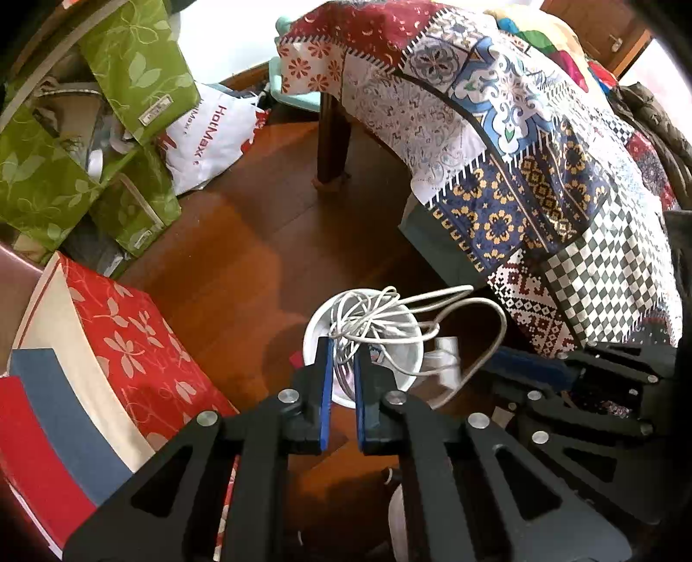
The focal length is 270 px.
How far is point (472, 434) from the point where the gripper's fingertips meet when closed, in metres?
0.081

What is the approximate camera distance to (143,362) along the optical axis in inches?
12.22

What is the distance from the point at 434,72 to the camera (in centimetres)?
22.5

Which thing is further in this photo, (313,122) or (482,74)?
(313,122)

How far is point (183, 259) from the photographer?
574 mm

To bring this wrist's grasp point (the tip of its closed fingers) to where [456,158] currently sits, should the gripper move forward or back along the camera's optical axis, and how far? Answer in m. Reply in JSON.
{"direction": "forward", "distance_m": 0.106}

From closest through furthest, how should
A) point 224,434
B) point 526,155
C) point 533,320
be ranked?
point 224,434 → point 526,155 → point 533,320

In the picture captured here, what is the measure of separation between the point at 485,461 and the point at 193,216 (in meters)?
0.742

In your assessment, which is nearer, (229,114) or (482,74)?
(482,74)

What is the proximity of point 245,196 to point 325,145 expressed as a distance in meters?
0.249

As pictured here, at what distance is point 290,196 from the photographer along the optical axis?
2.125ft

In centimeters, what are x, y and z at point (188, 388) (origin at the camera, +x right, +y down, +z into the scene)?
(-27.4, 18.9, 37.7)

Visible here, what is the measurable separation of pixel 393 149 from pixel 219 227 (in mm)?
477

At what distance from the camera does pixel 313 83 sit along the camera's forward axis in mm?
346

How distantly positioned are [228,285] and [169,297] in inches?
6.48

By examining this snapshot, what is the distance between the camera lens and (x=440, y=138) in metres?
0.246

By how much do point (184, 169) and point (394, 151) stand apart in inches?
22.23

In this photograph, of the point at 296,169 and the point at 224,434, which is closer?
the point at 224,434

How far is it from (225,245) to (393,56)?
538mm

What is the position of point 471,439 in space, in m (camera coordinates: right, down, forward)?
(0.034, 0.043, 0.056)

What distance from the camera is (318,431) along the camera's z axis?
6.7 cm

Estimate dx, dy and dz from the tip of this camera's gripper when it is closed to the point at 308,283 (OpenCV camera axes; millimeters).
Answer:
(-85, -28, 463)

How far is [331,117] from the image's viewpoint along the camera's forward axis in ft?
1.514

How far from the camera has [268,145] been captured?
2.265 feet

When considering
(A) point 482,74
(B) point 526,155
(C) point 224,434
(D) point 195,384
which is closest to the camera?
(C) point 224,434

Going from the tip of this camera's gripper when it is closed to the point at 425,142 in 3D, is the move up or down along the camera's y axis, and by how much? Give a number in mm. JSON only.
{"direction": "up", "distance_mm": 197}

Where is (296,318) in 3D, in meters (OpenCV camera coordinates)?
(-0.109, 0.084, 0.569)
